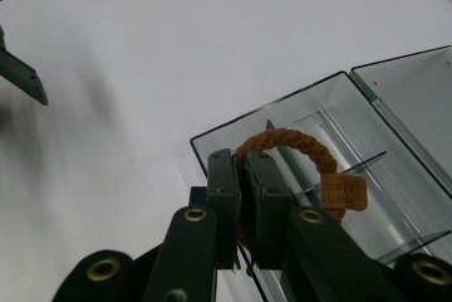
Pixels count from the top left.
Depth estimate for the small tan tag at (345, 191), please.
around 8.6 centimetres
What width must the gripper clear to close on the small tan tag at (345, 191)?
around 1.3 centimetres
